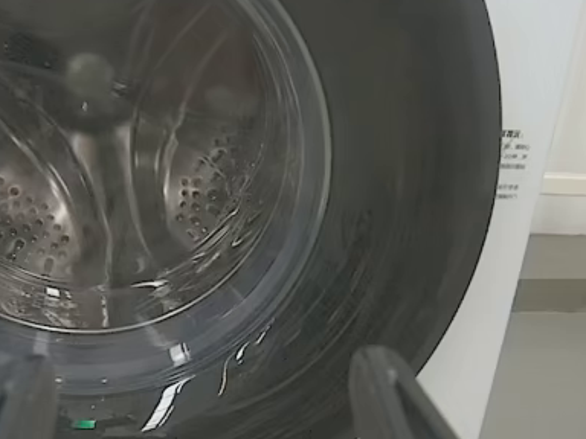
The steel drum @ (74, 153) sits 47 centimetres from the camera.
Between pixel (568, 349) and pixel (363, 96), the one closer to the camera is pixel (363, 96).
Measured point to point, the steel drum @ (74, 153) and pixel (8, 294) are 11 centimetres apart.
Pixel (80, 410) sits 48 centimetres from the camera.
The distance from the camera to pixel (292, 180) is 48 centimetres.
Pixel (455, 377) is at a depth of 54 centimetres.
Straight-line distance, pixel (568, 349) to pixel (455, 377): 90 centimetres.
